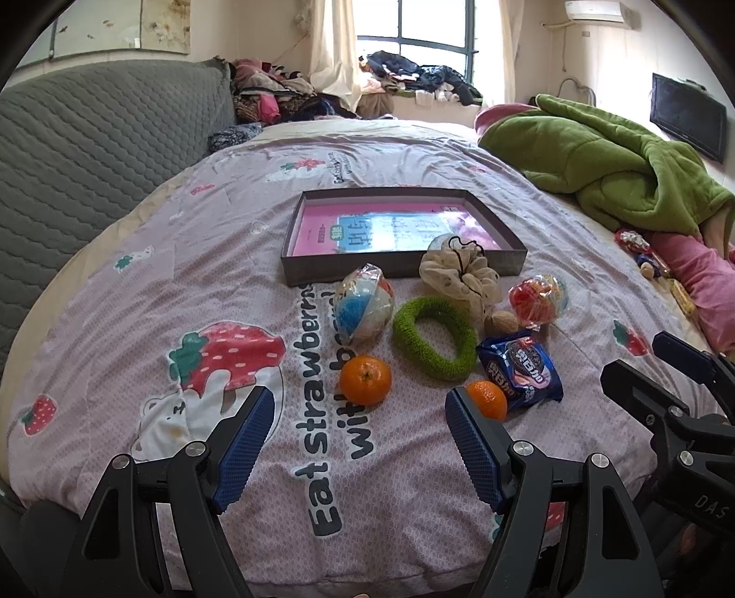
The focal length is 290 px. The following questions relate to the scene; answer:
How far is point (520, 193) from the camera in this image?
1.895 ft

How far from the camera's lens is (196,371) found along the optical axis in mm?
212

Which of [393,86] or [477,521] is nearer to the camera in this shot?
[477,521]

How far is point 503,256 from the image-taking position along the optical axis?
12.50 inches

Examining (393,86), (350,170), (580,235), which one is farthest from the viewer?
(393,86)

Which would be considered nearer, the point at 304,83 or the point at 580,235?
the point at 580,235

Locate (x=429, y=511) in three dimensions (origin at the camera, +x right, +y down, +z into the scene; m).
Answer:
(0.040, 0.132, 0.139)

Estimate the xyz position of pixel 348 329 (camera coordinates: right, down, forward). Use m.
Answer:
(-0.015, 0.024, 0.220)

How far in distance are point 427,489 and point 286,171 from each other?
0.684m

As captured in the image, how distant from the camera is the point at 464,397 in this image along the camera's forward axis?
0.334 ft

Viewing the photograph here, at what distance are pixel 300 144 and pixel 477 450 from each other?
99.5 centimetres

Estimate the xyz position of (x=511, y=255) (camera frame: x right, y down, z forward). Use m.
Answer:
(0.177, -0.056, 0.318)

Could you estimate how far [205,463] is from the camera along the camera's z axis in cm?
6.3

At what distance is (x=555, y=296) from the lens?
0.750 ft

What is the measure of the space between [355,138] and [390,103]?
2008 millimetres

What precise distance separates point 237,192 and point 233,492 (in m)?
0.605

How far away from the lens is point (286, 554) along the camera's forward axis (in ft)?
0.386

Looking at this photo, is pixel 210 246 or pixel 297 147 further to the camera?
pixel 297 147

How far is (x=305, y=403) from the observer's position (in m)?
0.203

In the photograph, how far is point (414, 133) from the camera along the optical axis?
44.30 inches

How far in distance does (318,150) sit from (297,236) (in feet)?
1.731

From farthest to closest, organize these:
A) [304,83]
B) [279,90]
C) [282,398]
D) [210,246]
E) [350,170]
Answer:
1. [304,83]
2. [279,90]
3. [350,170]
4. [210,246]
5. [282,398]

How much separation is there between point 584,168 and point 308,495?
865 mm
